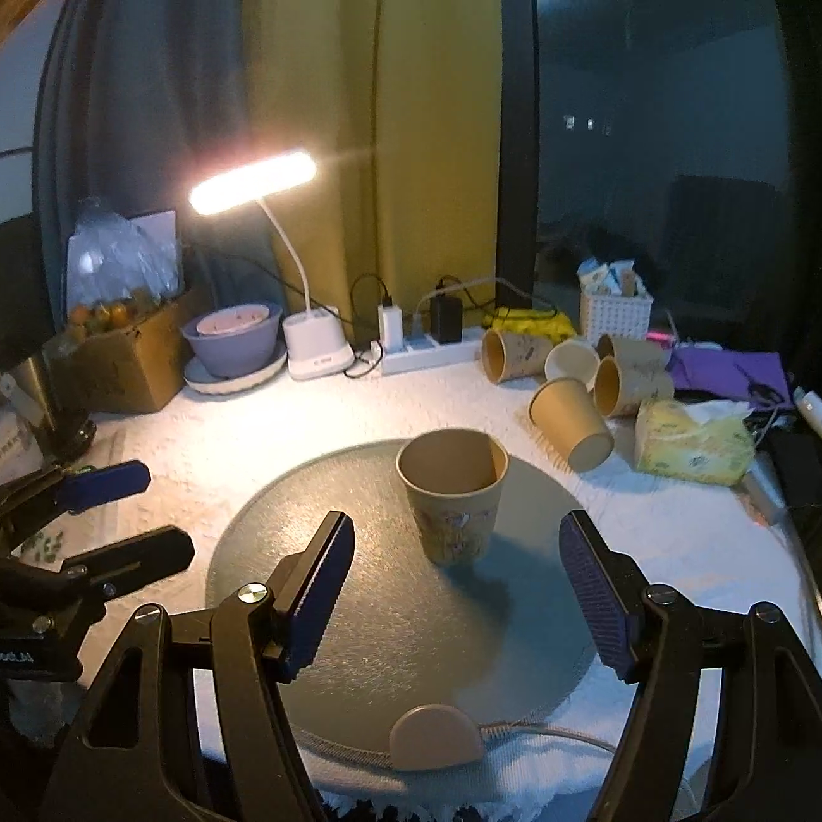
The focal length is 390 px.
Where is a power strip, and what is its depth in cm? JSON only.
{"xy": [423, 353], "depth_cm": 56.4}
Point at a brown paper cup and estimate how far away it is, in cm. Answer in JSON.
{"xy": [453, 499], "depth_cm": 22.3}
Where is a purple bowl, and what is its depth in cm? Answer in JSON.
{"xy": [235, 339], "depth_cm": 47.7}
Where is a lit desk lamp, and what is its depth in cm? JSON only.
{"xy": [252, 180], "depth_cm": 33.9}
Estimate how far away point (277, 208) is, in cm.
46.3
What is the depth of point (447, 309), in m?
0.558
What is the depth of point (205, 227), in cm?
51.6
